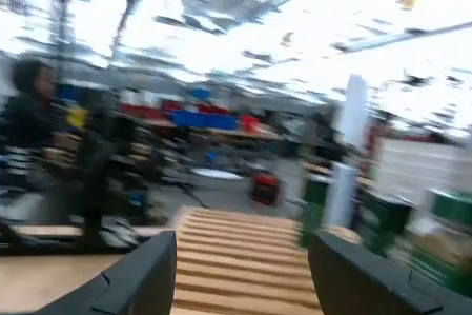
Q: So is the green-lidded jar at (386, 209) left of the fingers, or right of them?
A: right
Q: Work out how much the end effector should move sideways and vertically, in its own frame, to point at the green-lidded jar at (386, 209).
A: 0.146 m to the right; 0.066 m down
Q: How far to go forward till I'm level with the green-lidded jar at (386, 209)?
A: 0.180 m
